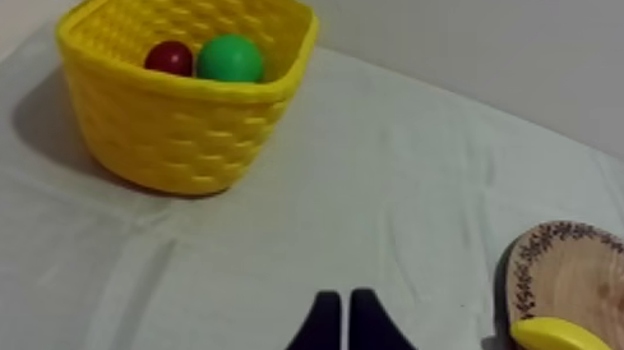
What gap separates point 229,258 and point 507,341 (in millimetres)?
222

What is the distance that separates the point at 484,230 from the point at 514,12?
1.062ft

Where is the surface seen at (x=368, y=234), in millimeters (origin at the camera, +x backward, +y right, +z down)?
(-408, 47, 49)

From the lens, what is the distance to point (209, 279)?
338 millimetres

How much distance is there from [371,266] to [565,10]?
0.46m

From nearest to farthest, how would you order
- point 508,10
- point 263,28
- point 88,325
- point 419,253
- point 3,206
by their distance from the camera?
point 88,325 < point 3,206 < point 419,253 < point 263,28 < point 508,10

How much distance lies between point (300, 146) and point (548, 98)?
1.306ft

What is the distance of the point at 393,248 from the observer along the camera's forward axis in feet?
1.31

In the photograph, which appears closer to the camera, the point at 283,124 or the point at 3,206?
the point at 3,206

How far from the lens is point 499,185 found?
511 mm

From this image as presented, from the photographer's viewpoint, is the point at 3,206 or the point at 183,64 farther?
the point at 183,64

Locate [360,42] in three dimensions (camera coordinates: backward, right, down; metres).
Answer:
(-0.653, 0.065, -0.179)

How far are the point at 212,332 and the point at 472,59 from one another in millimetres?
511

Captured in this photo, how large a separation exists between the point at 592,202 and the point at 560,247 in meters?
0.14

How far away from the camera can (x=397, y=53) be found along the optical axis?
2.141 ft

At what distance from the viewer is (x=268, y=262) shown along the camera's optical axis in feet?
1.19

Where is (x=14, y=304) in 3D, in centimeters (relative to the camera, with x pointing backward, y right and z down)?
(-27.5, -19.7, 8.5)

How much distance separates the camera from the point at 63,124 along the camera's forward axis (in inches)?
16.52

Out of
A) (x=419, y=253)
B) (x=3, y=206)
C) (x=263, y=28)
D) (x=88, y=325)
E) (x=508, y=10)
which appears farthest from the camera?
(x=508, y=10)

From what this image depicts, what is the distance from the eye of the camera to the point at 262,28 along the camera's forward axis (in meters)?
0.48

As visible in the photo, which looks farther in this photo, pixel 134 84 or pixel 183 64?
pixel 183 64

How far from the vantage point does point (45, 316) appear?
0.28 m

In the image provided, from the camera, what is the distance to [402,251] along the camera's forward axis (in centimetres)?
40.2
